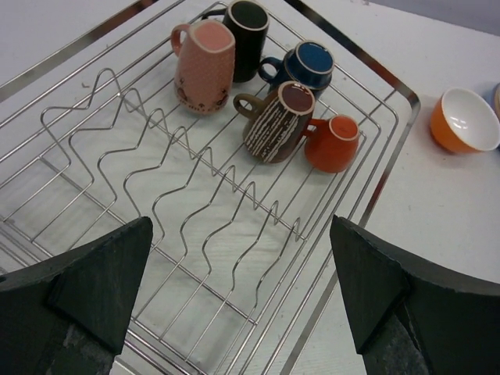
Which object is farther from the gripper's fingertips in 3D space, the pink mug near (205, 66) or the black mug near (247, 19)? Answer: the black mug
Which way in the frame, right or left, does the blue mug near (308, 64) need to be nudged to align with the gripper? Answer: left
